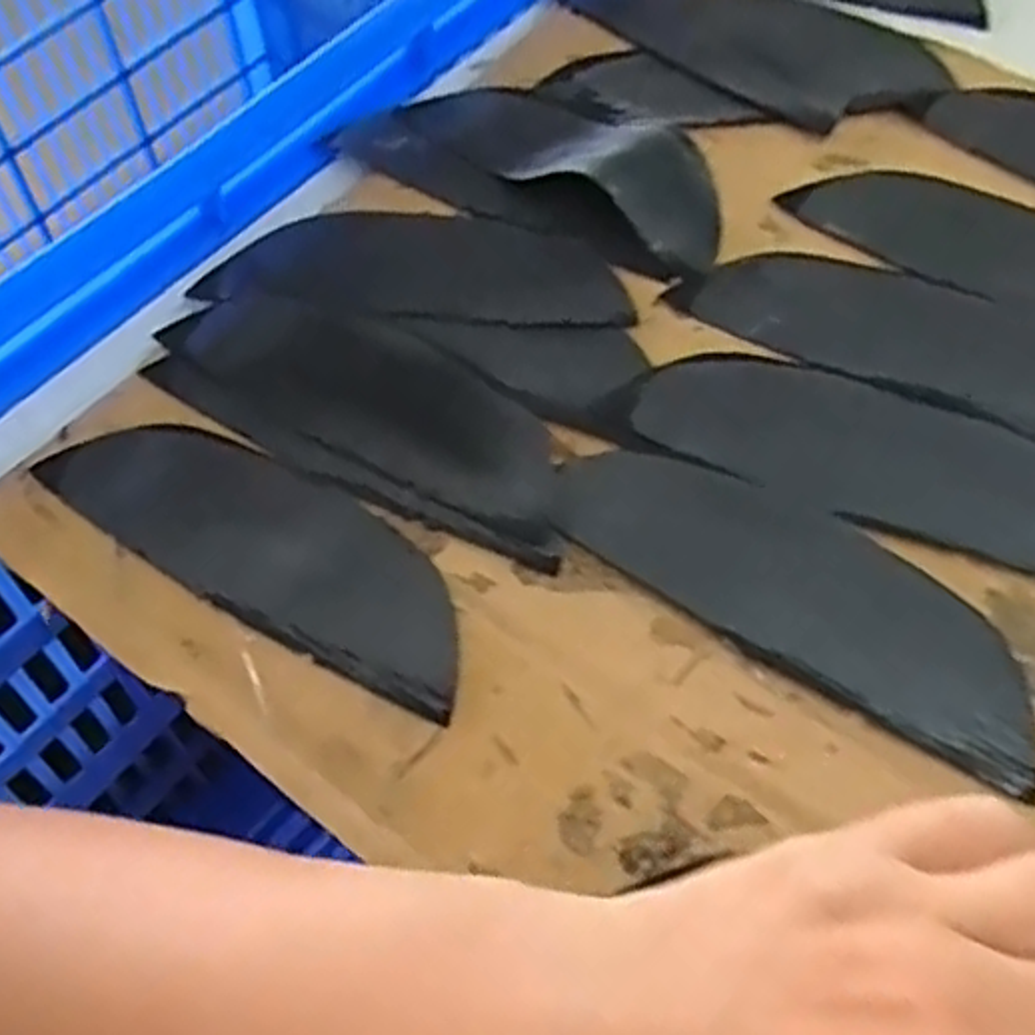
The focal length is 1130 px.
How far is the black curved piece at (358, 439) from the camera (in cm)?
34.2
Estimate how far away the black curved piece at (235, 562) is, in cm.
32.0
